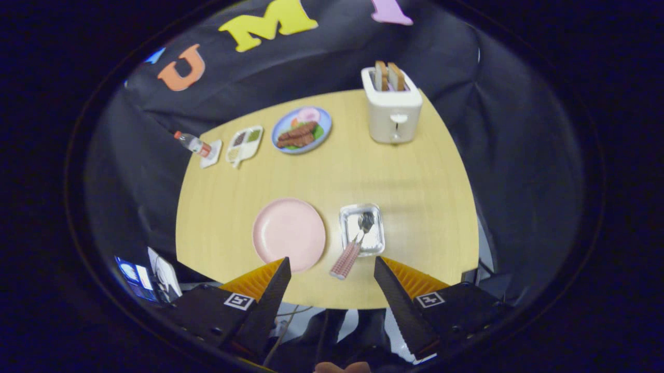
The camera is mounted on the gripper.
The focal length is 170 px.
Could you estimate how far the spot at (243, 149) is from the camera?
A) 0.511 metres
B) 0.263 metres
A)
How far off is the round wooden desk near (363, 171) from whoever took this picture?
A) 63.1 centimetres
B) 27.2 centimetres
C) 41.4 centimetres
C)
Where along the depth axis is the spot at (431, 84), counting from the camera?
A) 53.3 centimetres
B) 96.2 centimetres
A)
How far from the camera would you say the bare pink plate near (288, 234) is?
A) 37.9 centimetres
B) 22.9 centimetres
A)
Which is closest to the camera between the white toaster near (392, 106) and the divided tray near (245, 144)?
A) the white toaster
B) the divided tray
A)
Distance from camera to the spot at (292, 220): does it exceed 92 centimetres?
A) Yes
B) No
B)
